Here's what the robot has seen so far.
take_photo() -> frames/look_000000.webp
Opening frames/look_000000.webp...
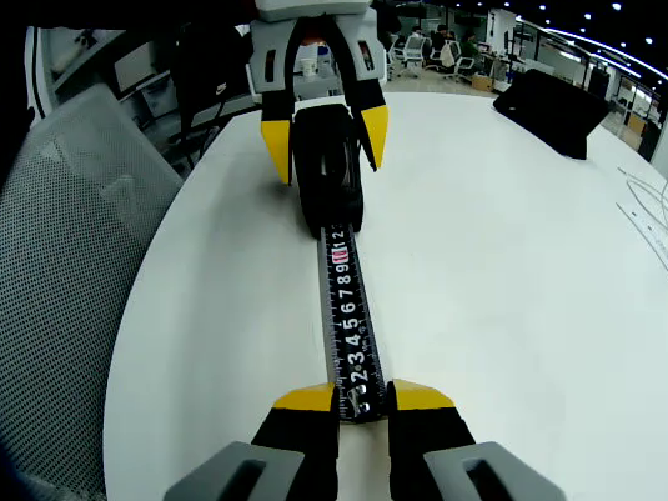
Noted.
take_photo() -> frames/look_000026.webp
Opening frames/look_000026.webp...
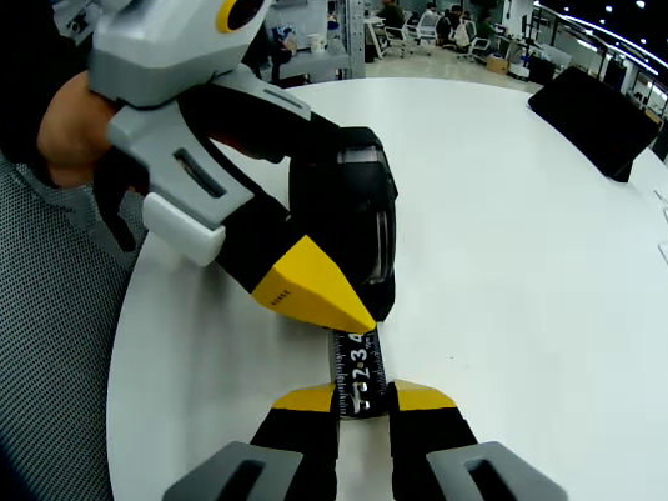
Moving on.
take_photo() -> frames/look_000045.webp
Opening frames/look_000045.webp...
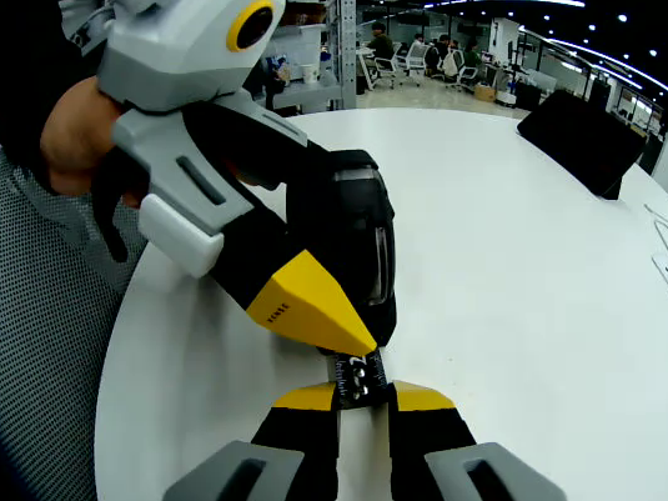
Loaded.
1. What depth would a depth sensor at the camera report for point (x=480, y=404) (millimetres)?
103 millimetres
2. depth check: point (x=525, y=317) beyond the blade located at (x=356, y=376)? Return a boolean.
True
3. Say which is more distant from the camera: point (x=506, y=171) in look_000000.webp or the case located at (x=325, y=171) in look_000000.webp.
Point (x=506, y=171) in look_000000.webp
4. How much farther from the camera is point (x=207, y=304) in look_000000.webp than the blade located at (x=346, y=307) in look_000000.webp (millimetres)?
24 millimetres
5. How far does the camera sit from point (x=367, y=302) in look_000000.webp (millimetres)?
147 millimetres
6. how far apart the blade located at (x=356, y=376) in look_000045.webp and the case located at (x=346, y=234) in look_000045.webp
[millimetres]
65 millimetres
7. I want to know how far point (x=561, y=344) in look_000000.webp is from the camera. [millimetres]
114 millimetres
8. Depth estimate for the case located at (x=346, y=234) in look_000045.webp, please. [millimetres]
98 millimetres
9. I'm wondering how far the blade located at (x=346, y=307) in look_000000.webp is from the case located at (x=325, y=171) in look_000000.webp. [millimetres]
84 millimetres
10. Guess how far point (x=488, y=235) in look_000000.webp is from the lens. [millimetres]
184 millimetres
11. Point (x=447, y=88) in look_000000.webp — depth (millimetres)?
3199 millimetres
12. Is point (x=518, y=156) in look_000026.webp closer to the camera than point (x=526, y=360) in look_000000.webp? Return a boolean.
False
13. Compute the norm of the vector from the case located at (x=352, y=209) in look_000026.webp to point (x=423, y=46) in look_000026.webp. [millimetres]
5020 millimetres
